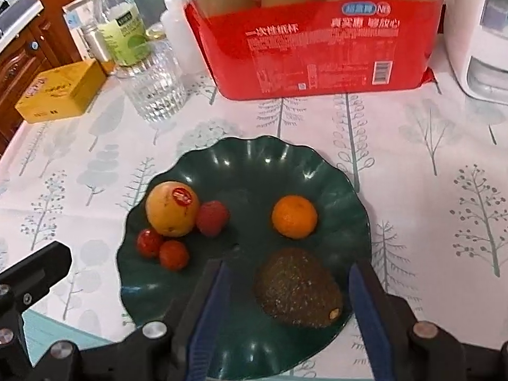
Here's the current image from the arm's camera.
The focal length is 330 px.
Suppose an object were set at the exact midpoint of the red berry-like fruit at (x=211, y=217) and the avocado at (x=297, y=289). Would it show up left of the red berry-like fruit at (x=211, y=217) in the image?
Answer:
no
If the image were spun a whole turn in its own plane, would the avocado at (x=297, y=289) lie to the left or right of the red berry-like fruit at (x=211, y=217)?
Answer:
right
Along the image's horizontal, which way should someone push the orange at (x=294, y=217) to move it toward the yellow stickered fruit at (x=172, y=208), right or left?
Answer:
left
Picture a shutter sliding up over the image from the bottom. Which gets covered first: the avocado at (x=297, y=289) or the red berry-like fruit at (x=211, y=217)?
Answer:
the avocado
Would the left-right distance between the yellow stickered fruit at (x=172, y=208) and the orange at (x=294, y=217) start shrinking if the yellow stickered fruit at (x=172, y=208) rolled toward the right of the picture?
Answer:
yes
